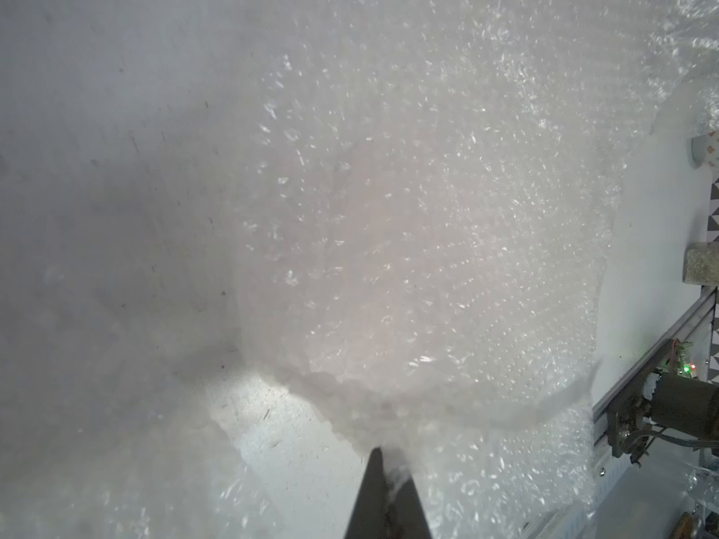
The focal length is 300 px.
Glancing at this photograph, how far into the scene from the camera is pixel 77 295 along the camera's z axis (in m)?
0.100

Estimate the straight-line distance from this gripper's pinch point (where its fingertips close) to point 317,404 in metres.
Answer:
0.062

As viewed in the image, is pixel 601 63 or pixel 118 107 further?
pixel 601 63

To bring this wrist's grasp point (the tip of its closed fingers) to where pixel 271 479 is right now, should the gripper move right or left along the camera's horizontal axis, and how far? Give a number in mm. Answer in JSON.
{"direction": "left", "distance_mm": 42}

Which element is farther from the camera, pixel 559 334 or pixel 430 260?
pixel 559 334

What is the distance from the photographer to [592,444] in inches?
12.52

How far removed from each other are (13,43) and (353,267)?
12.4cm

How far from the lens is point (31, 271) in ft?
0.311

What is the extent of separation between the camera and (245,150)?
0.396 ft

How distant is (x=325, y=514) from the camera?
161 millimetres

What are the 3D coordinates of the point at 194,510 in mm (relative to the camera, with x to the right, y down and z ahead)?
(-70, 95, 124)

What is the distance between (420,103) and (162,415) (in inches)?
6.36

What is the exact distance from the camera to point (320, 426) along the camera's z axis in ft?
0.505

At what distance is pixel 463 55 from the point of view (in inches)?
5.75

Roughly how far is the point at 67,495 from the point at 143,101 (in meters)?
0.131

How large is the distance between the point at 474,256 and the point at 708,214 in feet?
1.921

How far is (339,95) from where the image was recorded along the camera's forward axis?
121mm

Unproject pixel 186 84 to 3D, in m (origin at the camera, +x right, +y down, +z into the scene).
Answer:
(-0.063, -0.063, 0.111)

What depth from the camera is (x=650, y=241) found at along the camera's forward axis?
0.358 metres

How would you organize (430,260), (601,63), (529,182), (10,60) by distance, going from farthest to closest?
(601,63) > (529,182) > (430,260) > (10,60)

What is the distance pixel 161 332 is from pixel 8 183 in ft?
0.196

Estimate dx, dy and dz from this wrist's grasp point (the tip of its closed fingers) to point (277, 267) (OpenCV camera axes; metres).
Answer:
(-0.035, -0.053, 0.033)

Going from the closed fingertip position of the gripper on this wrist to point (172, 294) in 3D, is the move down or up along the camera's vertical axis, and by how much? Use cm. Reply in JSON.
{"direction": "up", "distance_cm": 4.4}

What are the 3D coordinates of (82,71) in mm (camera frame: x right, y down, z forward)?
(-88, -59, 97)

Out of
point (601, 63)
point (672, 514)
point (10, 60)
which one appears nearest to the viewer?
point (10, 60)
